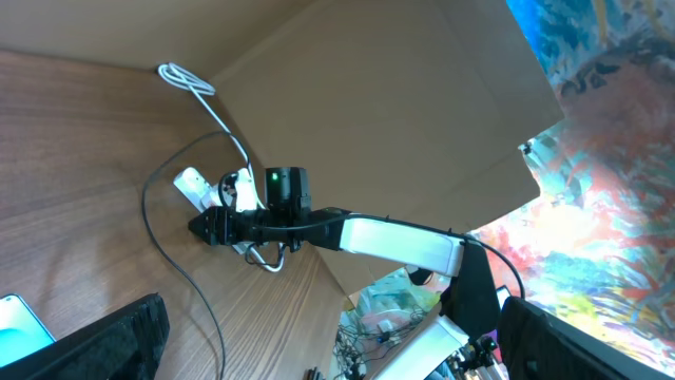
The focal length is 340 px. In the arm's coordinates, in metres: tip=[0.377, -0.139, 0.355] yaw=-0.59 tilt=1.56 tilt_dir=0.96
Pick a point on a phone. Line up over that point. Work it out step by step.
Phone: at (26, 337)
Spot straight below the gripper: below the image
Offset right in the image: about -0.004 m
Offset up in the image: about 0.156 m
Image right, in the arm's axes = (cos(yaw), sin(yaw)) = (cos(-0.59), sin(-0.59)) = (0.831, -0.556)
Image up, in the arm's axes = (-sin(yaw), cos(yaw)) = (0.556, 0.831)
Move = offset right * image right + offset up * image up = -0.004 * (0.831, -0.556) + 0.156 * (0.556, 0.831) = (0.083, 0.132) m
New position = tip + move = (0.377, -0.139) + (0.083, 0.132) = (0.460, -0.007) m
Length of the move = sqrt(0.083^2 + 0.132^2) = 0.156 m
Lined up before moving (within 0.02 m)? 0.156 >= 0.02, so no
